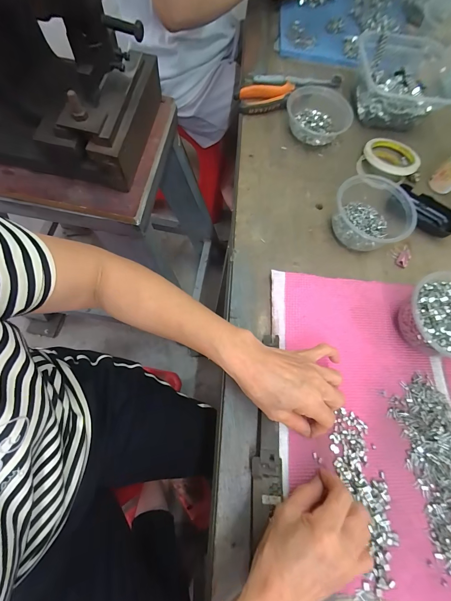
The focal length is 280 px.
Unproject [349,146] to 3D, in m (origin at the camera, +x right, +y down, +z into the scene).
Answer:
(0.235, -0.292, 0.521)

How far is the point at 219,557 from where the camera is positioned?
0.954 ft

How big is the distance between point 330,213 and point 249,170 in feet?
0.507

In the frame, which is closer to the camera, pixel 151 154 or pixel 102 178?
pixel 102 178

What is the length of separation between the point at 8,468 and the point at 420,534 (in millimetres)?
423

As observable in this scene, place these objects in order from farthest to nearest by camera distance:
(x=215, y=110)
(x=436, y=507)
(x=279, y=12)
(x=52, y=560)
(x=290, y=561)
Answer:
1. (x=215, y=110)
2. (x=279, y=12)
3. (x=52, y=560)
4. (x=436, y=507)
5. (x=290, y=561)

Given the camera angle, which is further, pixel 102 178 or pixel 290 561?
pixel 102 178

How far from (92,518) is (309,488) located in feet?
1.243

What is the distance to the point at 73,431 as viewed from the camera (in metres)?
0.363

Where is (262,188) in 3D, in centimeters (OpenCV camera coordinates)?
(6.2, -18.9, 46.2)

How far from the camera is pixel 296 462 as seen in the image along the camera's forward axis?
0.319 m

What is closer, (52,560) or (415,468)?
(415,468)

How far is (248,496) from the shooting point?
311 mm

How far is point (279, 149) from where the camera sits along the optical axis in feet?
1.617

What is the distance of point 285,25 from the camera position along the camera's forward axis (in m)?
0.604

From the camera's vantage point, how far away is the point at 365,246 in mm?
427

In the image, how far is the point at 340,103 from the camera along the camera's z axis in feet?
1.588

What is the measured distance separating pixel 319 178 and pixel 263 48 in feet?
1.249

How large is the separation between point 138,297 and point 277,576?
28.3 centimetres

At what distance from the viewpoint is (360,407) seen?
1.141 feet

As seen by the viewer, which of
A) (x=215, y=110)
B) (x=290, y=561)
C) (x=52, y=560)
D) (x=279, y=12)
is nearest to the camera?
(x=290, y=561)

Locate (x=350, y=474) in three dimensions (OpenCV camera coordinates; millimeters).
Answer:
(144, 200, 316)

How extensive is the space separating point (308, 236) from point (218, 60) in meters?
0.622
